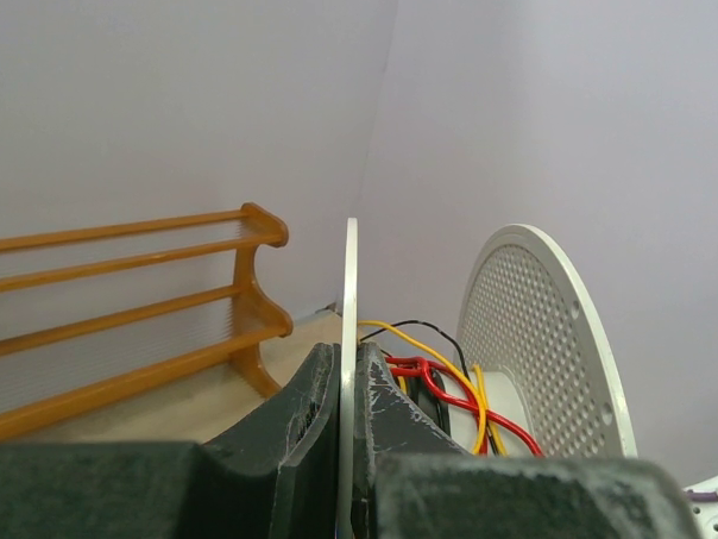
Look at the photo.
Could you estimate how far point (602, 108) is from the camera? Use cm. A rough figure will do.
Around 72 centimeters
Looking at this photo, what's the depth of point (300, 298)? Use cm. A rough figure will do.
Around 109 centimeters
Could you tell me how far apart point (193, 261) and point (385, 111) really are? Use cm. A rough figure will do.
Around 46 centimeters
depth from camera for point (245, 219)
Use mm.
Around 791 millimeters
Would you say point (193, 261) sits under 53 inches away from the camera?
Yes
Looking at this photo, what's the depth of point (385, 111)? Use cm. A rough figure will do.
Around 99 centimeters
